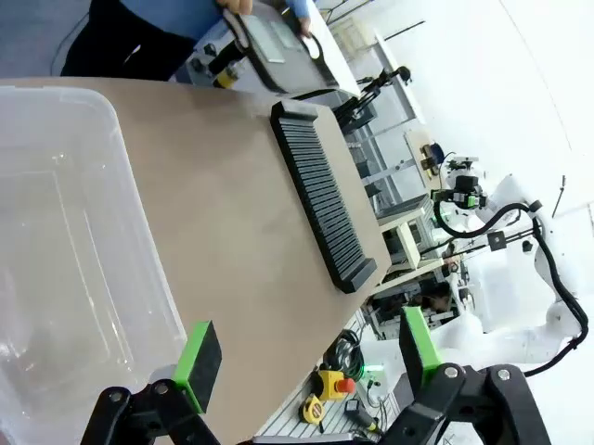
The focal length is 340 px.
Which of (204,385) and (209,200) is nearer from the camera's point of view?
(204,385)

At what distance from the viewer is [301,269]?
2.295ft

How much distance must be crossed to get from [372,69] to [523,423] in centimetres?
458.3

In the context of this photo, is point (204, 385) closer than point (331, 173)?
Yes

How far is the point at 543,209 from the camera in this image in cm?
77.2

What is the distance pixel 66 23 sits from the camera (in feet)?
4.277

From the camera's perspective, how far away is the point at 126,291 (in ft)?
1.231

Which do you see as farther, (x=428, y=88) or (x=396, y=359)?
(x=428, y=88)

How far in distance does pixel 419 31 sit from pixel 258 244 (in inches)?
170.31

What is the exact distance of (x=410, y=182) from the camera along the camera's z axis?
409.7 centimetres

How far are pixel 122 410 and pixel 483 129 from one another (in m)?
4.482

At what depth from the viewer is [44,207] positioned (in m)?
0.312

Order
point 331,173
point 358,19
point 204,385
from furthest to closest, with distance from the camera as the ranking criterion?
point 358,19 > point 331,173 > point 204,385

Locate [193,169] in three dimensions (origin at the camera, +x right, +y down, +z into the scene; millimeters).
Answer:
(-171, -97, 535)

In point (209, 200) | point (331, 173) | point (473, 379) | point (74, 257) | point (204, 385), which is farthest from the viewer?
point (331, 173)

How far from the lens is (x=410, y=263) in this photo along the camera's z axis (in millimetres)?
2159

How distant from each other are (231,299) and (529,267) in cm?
445.2

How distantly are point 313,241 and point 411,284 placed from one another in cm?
227.3

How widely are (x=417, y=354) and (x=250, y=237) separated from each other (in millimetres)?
505

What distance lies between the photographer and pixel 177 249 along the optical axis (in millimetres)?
463

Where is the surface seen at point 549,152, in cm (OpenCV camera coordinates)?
(315.2, -93.4, 328.4)

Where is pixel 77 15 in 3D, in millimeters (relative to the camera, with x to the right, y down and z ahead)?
(-1277, -1236, 1372)

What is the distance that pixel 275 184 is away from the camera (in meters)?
0.717
